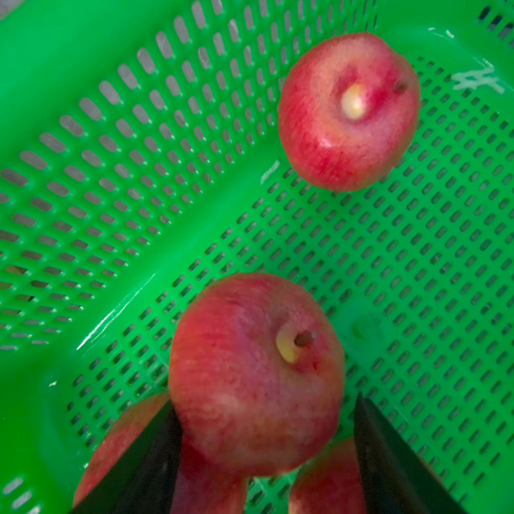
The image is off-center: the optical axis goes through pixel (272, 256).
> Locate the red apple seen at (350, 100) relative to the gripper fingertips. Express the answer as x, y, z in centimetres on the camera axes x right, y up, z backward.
(3.1, 10.5, -1.7)
